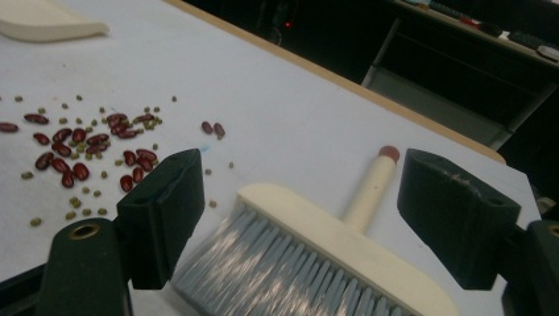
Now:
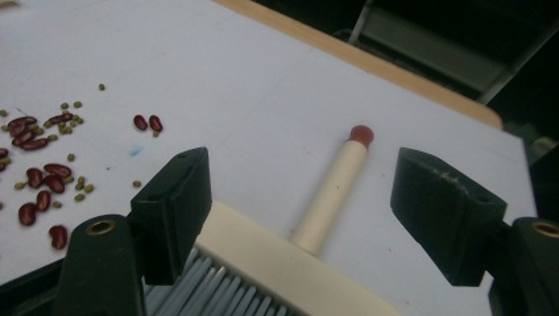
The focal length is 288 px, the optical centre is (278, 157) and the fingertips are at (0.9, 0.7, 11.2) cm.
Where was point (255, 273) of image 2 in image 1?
[312, 237]
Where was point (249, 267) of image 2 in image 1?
[309, 234]
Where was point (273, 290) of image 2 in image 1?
[332, 254]
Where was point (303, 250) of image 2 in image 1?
[354, 229]
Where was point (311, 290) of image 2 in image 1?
[365, 257]
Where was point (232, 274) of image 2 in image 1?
[284, 234]
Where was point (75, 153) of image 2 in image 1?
[158, 144]
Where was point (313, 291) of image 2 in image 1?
[366, 258]
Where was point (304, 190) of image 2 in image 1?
[345, 189]
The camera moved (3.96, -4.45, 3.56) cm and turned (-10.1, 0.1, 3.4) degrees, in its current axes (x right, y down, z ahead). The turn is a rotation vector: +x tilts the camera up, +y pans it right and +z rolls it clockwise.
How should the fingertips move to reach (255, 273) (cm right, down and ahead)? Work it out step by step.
In image 1: (312, 237)
Lens distortion: small
With the camera's turn undone = (312, 237) rotated by (10.1, -0.1, -3.4) degrees = (313, 182)
Disparity in y = 182 - 273 = -91 px
Pixels from centre = 182 - 157 = 25 px
Depth = (focal length * move down - pixels from centre * move ahead) / disparity = (288 * (-4.45) - 25 * 3.56) / (-91) = (-1281.6 - 89) / (-91) = -1370.6 / (-91) = 15.1 cm
Right of the camera = (x - centre x) * depth / focal length = (255 - 278) * 15.1 / 288 = -1.2 cm
Down from the camera = (y - centre y) * depth / focal length = (273 - 157) * 15.1 / 288 = 6.1 cm
Offset = (right, down, depth) - fingertips = (-1.2, 6.1, 15.1) - (0.9, 0.7, 11.2) = (-2.1, 5.4, 3.9) cm
Is that point where the fingertips would close? no
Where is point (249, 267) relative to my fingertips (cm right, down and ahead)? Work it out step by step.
In image 1: (309, 234)
Lens distortion: small
With the camera's turn undone = (309, 234) rotated by (10.1, -0.1, -3.4) degrees = (310, 180)
Disparity in y = 180 - 267 = -87 px
Pixels from centre = 180 - 157 = 23 px
Depth = (focal length * move down - pixels from centre * move ahead) / disparity = (288 * (-4.45) - 23 * 3.56) / (-87) = (-1281.6 - 81.88) / (-87) = -1363.48 / (-87) = 15.7 cm
Right of the camera = (x - centre x) * depth / focal length = (249 - 278) * 15.7 / 288 = -1.6 cm
Down from the camera = (y - centre y) * depth / focal length = (267 - 157) * 15.7 / 288 = 6.0 cm
Offset = (right, down, depth) - fingertips = (-1.6, 6.0, 15.7) - (0.9, 0.7, 11.2) = (-2.5, 5.3, 4.5) cm
Is that point where the fingertips would close? no
